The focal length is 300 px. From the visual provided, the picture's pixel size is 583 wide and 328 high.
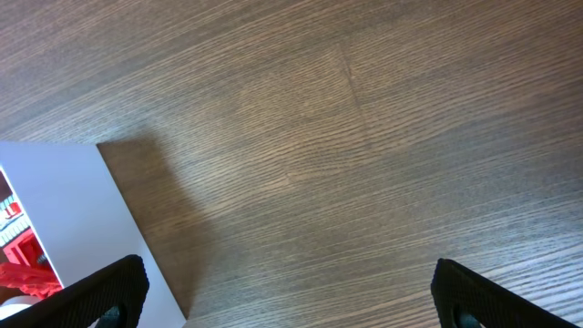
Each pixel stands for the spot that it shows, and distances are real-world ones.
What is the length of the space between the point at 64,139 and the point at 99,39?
4.00 inches

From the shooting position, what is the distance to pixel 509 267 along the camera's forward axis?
0.240 meters

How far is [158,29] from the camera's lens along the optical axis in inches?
10.52

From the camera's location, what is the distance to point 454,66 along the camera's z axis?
0.784 feet

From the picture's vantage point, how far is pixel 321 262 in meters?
0.258

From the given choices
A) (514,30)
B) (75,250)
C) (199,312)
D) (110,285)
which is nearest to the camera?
(110,285)

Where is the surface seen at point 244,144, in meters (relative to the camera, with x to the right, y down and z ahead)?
(-0.039, -0.016, 0.262)

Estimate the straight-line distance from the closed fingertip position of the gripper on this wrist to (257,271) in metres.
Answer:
0.184

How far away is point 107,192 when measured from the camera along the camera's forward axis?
0.852 ft

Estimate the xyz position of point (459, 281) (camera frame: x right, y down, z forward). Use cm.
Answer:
(4.7, 3.2, 8.1)

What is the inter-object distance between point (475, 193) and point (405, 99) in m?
0.096

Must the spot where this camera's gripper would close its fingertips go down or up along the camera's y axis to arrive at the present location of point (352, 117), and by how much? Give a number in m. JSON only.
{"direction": "up", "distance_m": 0.073}

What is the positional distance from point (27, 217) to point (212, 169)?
129 millimetres

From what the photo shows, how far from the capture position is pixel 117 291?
0.079 meters

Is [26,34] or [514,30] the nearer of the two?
[514,30]

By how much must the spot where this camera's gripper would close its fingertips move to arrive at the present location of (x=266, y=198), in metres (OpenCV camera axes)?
(-0.019, -0.004, 0.167)

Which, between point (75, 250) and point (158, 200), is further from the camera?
point (158, 200)

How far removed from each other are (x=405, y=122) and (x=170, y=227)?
228mm

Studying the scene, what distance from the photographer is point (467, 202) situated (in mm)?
242

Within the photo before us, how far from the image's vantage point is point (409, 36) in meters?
0.242

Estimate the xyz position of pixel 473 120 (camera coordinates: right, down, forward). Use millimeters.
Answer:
(150, -34, 239)

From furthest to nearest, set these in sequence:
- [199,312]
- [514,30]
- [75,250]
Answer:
[199,312]
[514,30]
[75,250]

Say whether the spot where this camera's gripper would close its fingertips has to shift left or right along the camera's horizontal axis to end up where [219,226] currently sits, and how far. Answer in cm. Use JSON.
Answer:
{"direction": "left", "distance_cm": 6.2}

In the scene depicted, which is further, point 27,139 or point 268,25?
point 27,139

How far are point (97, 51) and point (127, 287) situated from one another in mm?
272

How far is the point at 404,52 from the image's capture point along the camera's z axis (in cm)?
24.3

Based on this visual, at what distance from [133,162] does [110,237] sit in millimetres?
71
